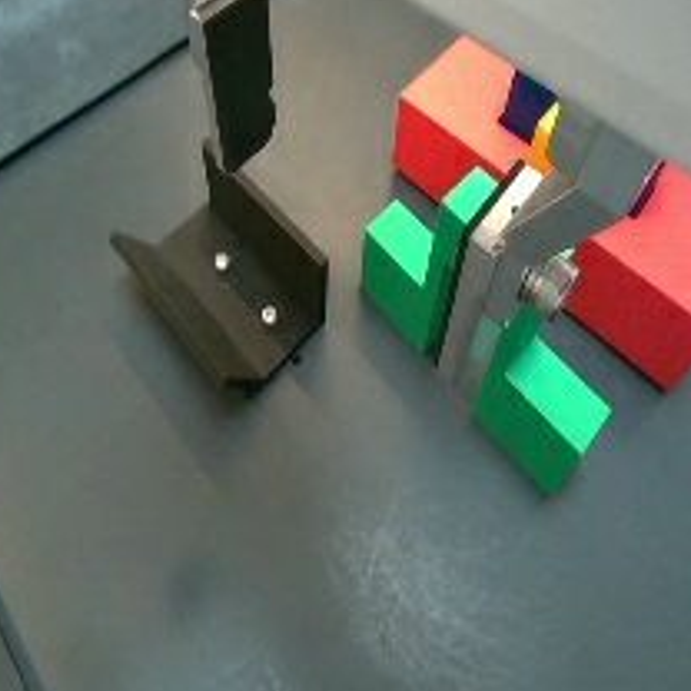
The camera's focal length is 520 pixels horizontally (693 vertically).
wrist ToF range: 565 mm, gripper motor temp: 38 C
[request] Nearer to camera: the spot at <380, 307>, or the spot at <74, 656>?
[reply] the spot at <74, 656>
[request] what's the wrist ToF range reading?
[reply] The wrist ToF range reads 565 mm.
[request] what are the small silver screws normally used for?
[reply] They're normally used to fasten parts together.
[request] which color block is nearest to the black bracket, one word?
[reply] Green
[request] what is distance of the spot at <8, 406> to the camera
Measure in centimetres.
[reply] 31.6 centimetres
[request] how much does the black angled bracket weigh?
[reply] Can't tell the bracket's weight from a photo.
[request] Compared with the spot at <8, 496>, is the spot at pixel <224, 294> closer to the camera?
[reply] no
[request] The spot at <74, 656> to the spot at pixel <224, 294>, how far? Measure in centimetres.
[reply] 18.5 centimetres
